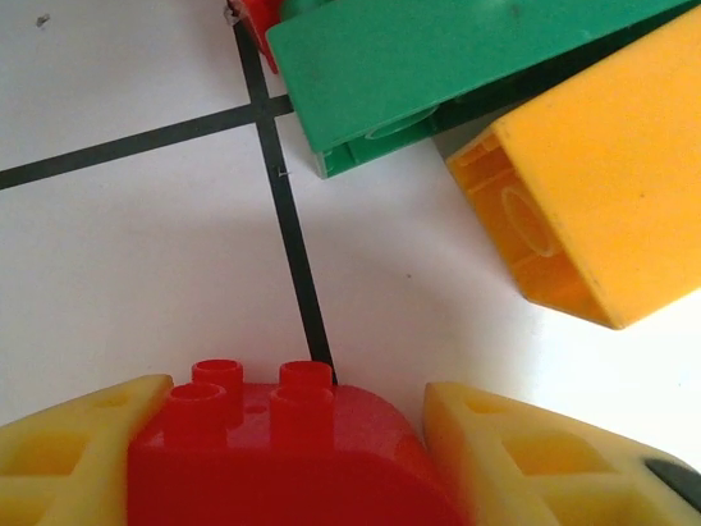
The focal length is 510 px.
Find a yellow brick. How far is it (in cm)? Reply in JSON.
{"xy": [599, 206], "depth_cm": 6.5}
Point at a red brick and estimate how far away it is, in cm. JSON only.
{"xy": [285, 430], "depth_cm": 6.9}
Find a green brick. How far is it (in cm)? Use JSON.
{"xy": [471, 40], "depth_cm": 6.8}
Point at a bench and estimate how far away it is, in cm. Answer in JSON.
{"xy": [76, 271], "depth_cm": 10.4}
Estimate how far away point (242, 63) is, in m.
0.10
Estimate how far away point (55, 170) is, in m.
0.11
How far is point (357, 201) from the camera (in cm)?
9.9
